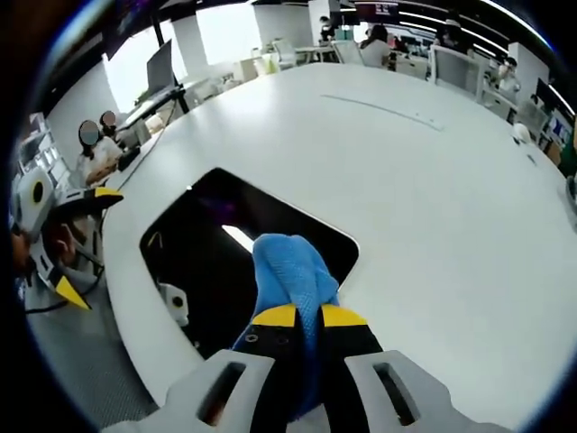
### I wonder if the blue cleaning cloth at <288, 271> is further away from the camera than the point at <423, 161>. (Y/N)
N.

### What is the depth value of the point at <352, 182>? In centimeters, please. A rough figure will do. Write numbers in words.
Twenty centimetres.

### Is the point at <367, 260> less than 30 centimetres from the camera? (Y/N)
Y.

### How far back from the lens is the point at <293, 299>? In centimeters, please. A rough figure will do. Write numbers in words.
Ten centimetres.

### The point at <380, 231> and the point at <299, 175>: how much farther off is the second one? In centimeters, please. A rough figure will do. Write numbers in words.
Six centimetres.

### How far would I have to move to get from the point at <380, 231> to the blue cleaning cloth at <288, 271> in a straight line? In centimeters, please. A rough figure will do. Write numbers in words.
Ten centimetres.

